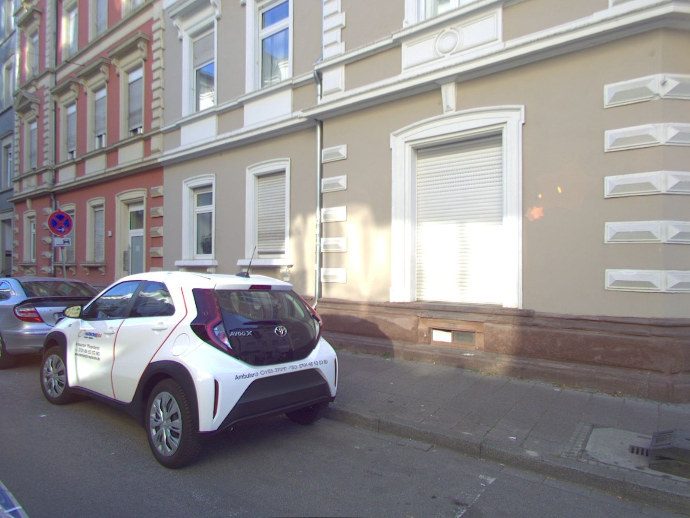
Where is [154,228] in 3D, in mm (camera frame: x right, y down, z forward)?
(-5219, -798, 11448)

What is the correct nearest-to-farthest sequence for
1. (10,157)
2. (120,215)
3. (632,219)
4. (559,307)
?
(632,219), (559,307), (120,215), (10,157)

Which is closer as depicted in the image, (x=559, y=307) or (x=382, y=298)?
(x=559, y=307)

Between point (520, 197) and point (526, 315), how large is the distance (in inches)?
59.9

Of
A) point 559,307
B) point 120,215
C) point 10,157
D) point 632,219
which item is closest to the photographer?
point 632,219

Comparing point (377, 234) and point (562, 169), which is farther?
point (377, 234)

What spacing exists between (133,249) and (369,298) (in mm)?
8694

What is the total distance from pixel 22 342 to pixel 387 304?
18.0 feet

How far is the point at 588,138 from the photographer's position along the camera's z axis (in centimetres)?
545

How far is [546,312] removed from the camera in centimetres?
566

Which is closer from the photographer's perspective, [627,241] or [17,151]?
[627,241]

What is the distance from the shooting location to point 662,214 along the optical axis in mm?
5025

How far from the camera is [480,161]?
6.49 meters

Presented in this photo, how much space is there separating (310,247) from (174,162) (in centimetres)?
509

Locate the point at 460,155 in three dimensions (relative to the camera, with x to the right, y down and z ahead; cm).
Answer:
(174, -153, 665)

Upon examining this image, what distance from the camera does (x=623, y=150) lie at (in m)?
5.25

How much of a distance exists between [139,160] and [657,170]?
1160cm

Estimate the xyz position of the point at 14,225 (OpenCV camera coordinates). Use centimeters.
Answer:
(-1423, -142, 1768)

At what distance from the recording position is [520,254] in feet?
19.4

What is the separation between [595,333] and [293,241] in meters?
5.26

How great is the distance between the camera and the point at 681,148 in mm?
5028

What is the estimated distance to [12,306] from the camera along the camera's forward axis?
19.9 feet

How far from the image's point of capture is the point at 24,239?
55.1ft
